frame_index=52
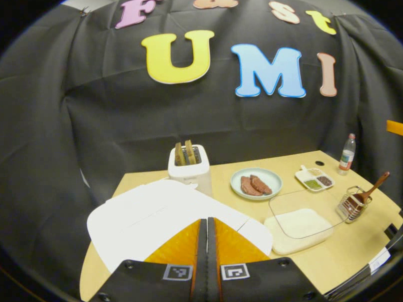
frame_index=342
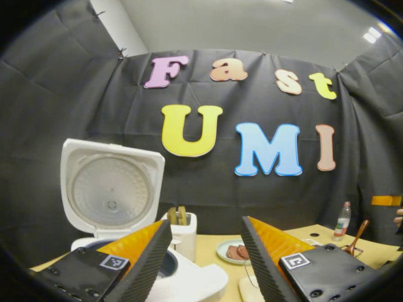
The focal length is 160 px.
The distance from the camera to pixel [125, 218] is 34.1 centimetres.
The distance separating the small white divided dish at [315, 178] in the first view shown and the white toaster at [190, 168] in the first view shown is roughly 55.8 centimetres.
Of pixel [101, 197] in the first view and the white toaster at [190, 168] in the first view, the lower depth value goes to the white toaster at [190, 168] in the first view.
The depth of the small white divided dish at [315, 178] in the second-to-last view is 57.9 centimetres.
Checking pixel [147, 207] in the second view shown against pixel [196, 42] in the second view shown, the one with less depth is pixel [147, 207] in the second view shown.
